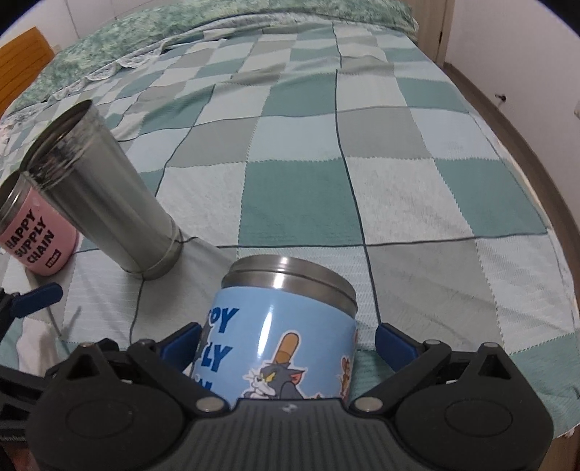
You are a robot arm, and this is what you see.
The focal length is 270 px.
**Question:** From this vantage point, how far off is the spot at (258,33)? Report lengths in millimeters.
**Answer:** Around 546 millimeters.

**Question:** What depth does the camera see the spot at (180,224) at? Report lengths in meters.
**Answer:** Somewhere near 0.233 meters.

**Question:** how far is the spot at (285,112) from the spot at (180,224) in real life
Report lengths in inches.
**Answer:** Close to 8.0 inches.

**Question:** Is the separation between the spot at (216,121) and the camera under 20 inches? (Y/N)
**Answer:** Y.

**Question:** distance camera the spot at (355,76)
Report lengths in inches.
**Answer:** Its depth is about 13.6 inches.

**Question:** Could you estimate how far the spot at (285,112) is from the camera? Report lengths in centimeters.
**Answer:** Approximately 31.4 centimeters.

